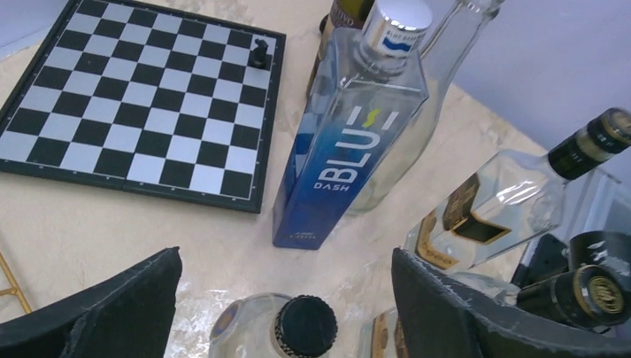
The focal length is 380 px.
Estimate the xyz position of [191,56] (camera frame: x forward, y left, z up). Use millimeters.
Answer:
(544, 177, 175)

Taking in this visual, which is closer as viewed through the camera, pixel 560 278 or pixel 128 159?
pixel 560 278

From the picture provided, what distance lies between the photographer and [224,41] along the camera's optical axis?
57.4 cm

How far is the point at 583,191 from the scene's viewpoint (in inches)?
24.31

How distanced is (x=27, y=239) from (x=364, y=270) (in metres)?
0.376

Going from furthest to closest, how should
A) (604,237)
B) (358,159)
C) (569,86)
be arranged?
(569,86), (604,237), (358,159)

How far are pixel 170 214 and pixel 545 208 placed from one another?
38.2 cm

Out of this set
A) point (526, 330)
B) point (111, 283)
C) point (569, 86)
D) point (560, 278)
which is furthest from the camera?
point (569, 86)

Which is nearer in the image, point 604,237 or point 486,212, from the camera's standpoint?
point 486,212

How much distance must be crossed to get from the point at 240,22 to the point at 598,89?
56.4 cm

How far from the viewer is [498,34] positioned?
617 millimetres

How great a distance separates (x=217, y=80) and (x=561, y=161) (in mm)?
422

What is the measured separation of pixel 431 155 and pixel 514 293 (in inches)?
13.74

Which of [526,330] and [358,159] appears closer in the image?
[526,330]

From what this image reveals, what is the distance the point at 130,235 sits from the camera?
1.370 ft

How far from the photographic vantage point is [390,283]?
0.466 meters

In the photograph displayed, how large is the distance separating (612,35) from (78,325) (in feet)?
2.237

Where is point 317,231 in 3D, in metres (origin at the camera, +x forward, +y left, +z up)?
(0.413, -0.001, -0.058)

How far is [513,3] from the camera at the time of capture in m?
0.578

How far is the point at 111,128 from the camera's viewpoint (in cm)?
45.6

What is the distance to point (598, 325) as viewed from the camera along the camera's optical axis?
19.2cm

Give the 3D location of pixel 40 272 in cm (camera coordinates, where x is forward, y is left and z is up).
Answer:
(37.7, 28.4, -9.6)

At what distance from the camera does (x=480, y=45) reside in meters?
0.646
